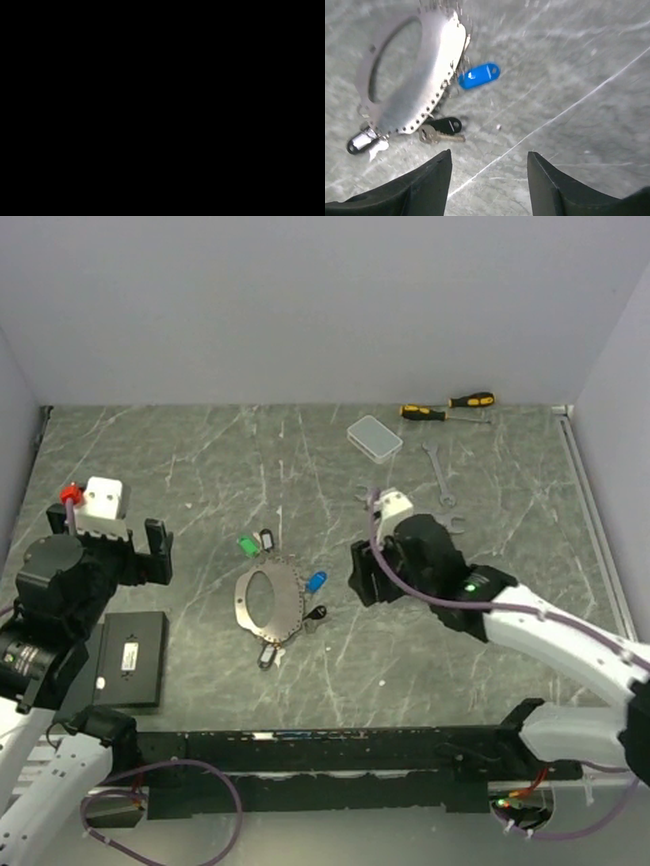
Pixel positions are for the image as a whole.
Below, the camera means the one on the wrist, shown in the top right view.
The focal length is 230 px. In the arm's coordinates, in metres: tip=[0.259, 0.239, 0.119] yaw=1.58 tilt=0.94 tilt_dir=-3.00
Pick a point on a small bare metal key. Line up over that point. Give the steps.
Small bare metal key: at (441, 137)
Going straight down, the gripper lands at: (512, 149)
Offset right in the picture ≈ -0.082 m
Offset up in the picture ≈ 0.014 m
Picture right, in the arm's axes = (cos(yaw), sin(yaw)) = (cos(1.58), sin(1.58)) = (-0.009, 1.000)
Picture up, in the arm's axes = (-sin(yaw), cos(yaw)) = (-1.000, -0.009)
Move = offset right × picture right + offset up × picture up = -0.082 × (-0.009, 1.000) + 0.014 × (-1.000, -0.009) = (-0.013, -0.082) m
Goal = tip + move = (0.259, 0.239) + (-0.013, -0.082) = (0.246, 0.157) m
Length of the move = √((-0.013)² + (-0.082)²) = 0.083 m
Already lined up (within 0.02 m)? 0.083 ≥ 0.02, so no
